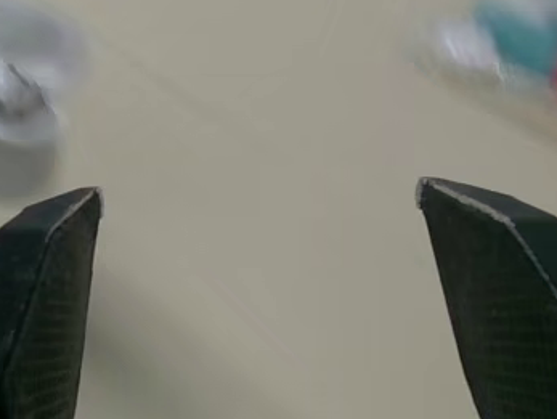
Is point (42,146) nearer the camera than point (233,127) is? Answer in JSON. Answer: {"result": true}
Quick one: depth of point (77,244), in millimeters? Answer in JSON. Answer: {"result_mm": 86}
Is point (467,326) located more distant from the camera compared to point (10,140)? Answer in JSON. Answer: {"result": false}
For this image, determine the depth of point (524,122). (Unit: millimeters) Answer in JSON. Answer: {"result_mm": 437}
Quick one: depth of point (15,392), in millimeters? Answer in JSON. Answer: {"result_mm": 62}
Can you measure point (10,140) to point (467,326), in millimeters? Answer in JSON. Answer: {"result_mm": 110}
